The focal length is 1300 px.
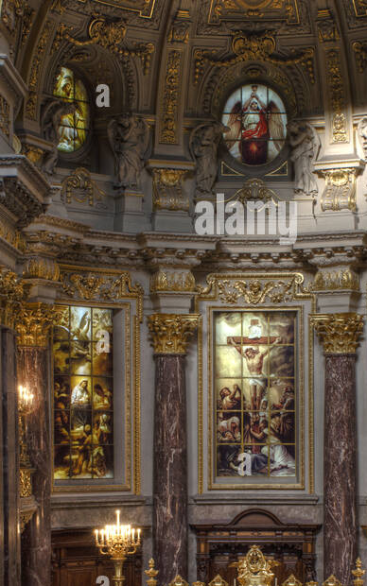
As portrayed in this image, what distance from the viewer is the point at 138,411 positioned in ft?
102

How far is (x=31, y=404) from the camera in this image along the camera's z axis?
2763 cm

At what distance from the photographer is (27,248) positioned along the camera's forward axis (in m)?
28.1

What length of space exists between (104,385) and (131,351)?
103 centimetres

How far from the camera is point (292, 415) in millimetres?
31813

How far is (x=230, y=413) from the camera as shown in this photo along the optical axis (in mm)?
31994

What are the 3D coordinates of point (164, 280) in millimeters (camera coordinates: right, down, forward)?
(-459, -307, 31183)

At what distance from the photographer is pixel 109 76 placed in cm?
3153

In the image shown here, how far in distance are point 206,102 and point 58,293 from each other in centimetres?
639

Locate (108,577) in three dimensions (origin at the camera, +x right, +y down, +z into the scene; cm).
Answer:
(-170, 646, 2989)

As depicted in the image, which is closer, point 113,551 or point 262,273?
point 113,551

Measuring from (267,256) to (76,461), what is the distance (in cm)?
665

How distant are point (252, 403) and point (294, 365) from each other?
1396mm

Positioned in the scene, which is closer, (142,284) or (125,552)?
(125,552)

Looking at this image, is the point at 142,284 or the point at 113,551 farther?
the point at 142,284

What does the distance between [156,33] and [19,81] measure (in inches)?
272

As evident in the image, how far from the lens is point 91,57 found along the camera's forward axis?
3088 cm

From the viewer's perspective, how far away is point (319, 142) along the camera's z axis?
105 feet

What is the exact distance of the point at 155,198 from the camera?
31.7m

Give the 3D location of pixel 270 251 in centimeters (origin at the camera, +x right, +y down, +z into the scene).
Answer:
(211, -99, 3128)

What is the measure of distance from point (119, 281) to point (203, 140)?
13.8 ft
